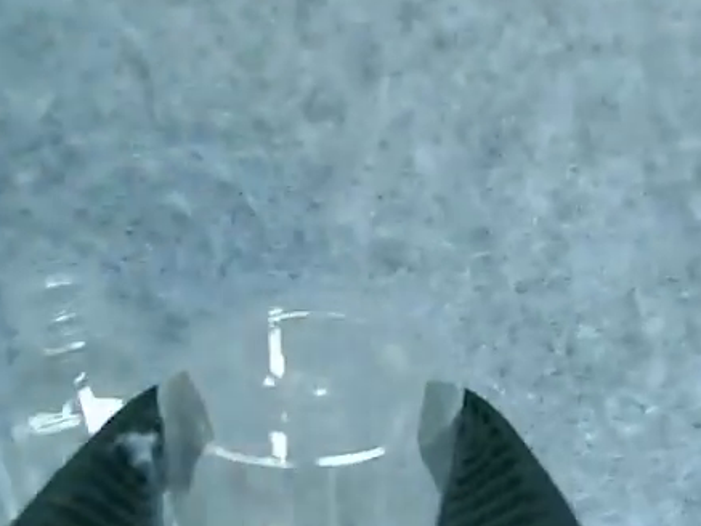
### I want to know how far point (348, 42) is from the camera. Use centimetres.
14.9 cm

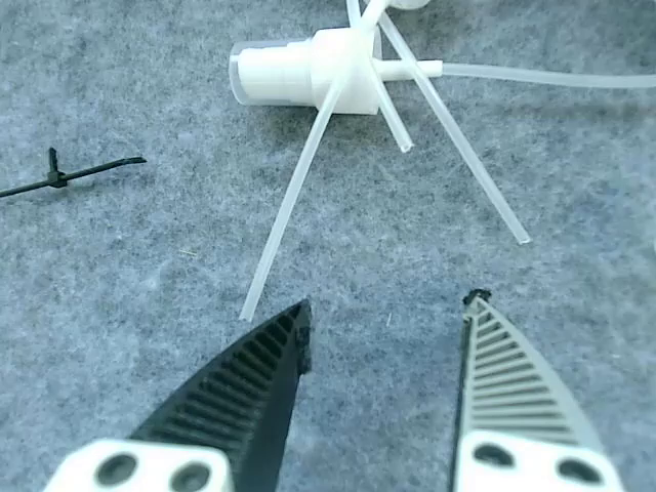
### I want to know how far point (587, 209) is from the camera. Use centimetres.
12.1 cm

